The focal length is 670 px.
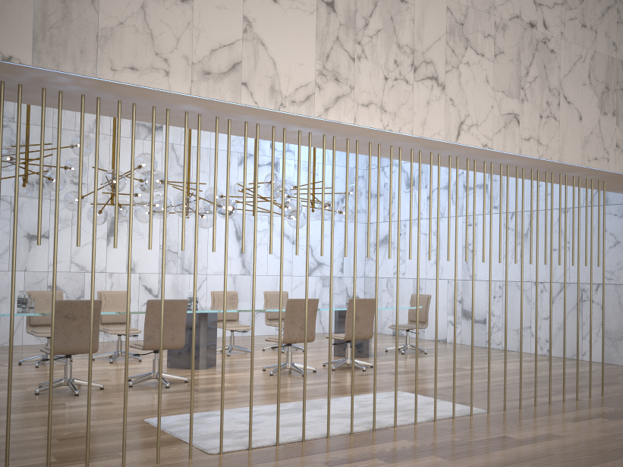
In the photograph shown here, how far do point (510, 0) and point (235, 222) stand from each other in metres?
8.28

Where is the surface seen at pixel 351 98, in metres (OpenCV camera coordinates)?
(0.31, -1.05, 5.29)

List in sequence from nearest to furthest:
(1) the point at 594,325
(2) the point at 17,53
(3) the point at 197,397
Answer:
(2) the point at 17,53
(3) the point at 197,397
(1) the point at 594,325

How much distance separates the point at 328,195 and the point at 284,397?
27.5ft

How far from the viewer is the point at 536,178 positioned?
7.95 m

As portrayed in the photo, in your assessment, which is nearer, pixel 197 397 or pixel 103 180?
pixel 197 397

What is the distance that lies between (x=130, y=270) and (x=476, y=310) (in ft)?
30.8

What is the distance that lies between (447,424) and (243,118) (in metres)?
3.21

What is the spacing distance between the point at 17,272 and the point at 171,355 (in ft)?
12.9

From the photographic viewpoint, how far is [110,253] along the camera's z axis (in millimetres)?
12220

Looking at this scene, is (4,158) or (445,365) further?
(445,365)

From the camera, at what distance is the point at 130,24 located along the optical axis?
430 centimetres

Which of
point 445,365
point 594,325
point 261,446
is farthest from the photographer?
point 594,325

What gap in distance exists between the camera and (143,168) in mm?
8272

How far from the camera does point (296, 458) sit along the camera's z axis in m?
4.78

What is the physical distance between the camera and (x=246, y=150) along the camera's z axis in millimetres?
5044

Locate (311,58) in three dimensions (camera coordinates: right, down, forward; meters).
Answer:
(0.00, -1.31, 5.08)

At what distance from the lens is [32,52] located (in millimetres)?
3958

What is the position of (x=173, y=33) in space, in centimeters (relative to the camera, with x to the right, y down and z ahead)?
(-91, -131, 446)

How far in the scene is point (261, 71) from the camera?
190 inches

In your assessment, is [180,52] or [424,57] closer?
[180,52]

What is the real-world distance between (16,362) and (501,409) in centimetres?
656

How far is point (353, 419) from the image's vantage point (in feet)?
19.7
